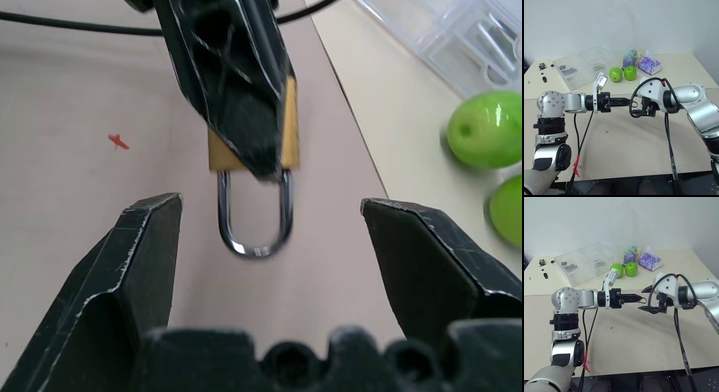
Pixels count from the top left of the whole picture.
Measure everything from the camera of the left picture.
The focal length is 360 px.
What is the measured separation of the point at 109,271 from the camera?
62mm

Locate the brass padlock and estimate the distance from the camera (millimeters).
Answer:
(223, 157), 93 millimeters

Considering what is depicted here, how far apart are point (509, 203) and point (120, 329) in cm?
35.7

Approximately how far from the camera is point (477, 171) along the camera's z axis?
36.6 centimetres

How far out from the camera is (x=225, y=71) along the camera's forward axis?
8.6 centimetres

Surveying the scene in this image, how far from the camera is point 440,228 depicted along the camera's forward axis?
2.85 inches

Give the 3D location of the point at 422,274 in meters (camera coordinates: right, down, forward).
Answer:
(0.033, 0.016, 0.075)

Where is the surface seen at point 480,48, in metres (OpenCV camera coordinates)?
(0.225, -0.152, 0.373)

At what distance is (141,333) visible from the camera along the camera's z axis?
0.213 ft

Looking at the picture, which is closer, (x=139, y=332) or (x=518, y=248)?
(x=139, y=332)

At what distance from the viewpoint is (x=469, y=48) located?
37.7cm

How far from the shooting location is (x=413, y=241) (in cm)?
7.8

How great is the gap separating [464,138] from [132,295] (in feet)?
1.152

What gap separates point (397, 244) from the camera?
86 mm

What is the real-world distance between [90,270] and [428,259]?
63 mm

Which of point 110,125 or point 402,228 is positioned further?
point 110,125

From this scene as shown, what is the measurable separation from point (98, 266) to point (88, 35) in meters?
0.257

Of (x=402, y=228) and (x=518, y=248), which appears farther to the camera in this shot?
(x=518, y=248)
